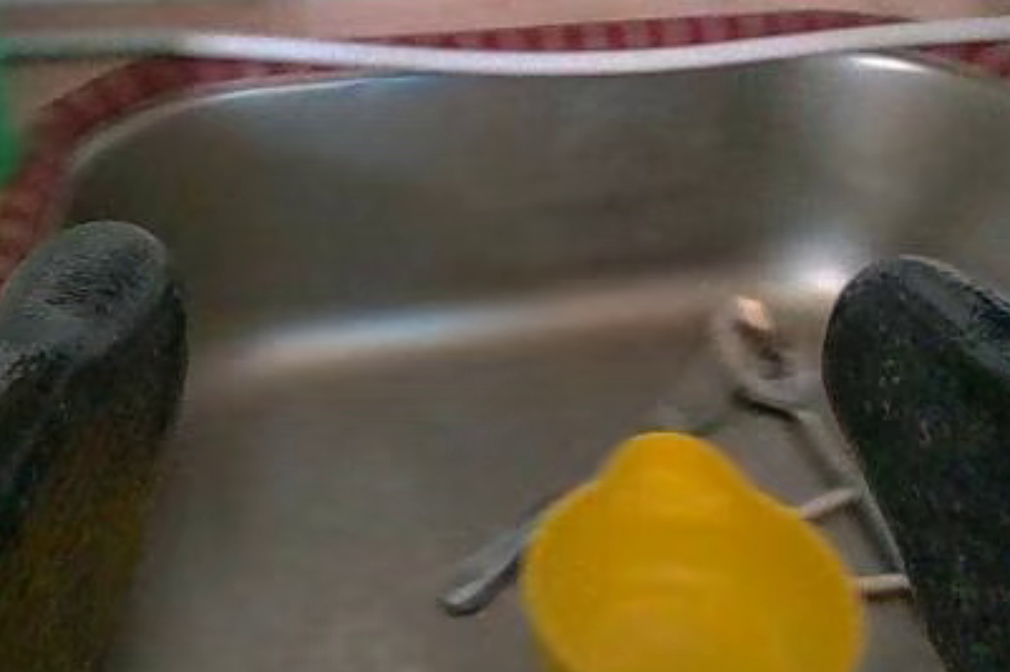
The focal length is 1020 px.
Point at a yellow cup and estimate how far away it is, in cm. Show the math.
Location: (688, 625)
Endpoints: (527, 617), (842, 559)
Size in the image = √((842 - 527)² + (617 - 559)²) = 320 px
True size ≈ 10.7 cm
Depth = focal length · true size / size in the image = 1020 · 10.7 / 320 = 34.1 cm
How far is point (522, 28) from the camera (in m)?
0.456
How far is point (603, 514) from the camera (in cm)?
36.0
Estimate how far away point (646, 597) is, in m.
0.349
